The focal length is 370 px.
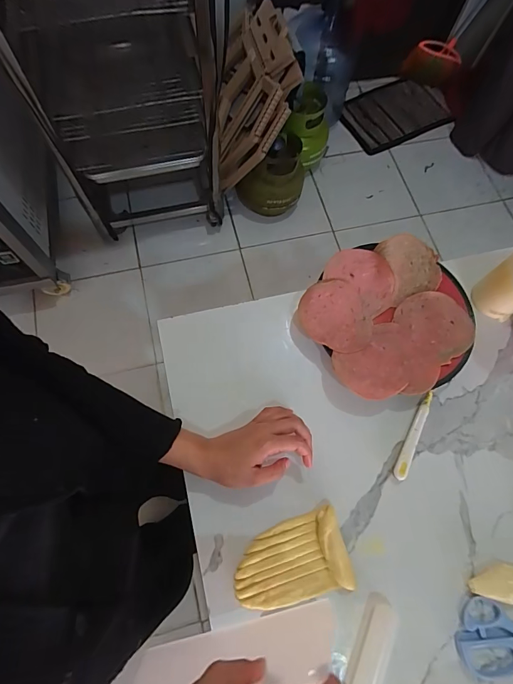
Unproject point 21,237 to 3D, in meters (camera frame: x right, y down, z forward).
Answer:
(-0.676, -0.301, 1.065)

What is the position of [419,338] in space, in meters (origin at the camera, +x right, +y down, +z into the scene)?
(0.223, -0.005, 0.508)

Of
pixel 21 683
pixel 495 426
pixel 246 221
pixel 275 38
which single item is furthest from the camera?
pixel 246 221

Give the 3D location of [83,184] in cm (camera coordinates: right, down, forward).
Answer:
(-57.2, -52.0, 122.1)

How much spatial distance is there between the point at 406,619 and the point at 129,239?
147.1cm

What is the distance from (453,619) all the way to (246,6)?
1.906 metres

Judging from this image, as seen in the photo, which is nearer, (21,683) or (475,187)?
(21,683)

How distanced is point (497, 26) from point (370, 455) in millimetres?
2112

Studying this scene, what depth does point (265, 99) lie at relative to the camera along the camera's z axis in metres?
1.263

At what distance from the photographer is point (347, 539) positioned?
428mm

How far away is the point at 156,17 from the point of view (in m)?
0.883

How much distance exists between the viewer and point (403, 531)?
1.427 ft

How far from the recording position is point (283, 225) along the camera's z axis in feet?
5.338

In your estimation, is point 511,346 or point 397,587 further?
point 511,346

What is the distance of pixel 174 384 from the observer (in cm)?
48.4

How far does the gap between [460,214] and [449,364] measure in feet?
5.187

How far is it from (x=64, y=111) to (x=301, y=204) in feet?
3.200

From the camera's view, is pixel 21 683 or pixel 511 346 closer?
pixel 21 683

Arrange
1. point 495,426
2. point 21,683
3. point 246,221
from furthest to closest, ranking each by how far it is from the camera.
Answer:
point 246,221 > point 495,426 > point 21,683

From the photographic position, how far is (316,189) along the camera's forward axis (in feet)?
5.569

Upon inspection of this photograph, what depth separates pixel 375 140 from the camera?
174.4cm

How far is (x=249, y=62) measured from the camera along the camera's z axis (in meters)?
1.267

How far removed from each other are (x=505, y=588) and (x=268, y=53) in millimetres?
1506
